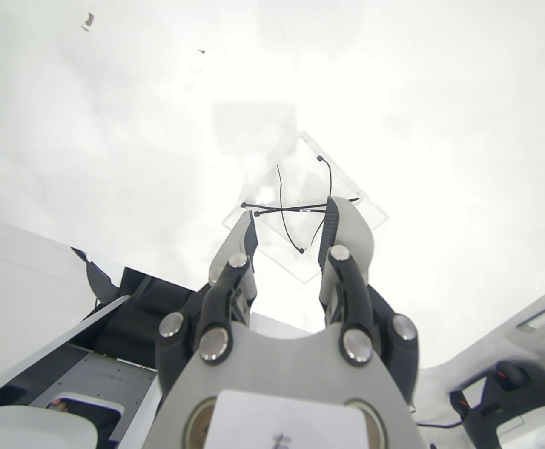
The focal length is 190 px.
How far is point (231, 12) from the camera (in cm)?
13.2
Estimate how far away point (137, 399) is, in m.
0.430
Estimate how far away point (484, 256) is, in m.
0.210
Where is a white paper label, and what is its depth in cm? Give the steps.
Location: (245, 420)
Edges: (211, 419), (364, 419)
Size in the image = 364 - 211 = 153 px
True size ~ 3.4 cm
Distance from the camera = focal length * true size / size in the image = 190 * 3.4 / 153 = 4.2 cm
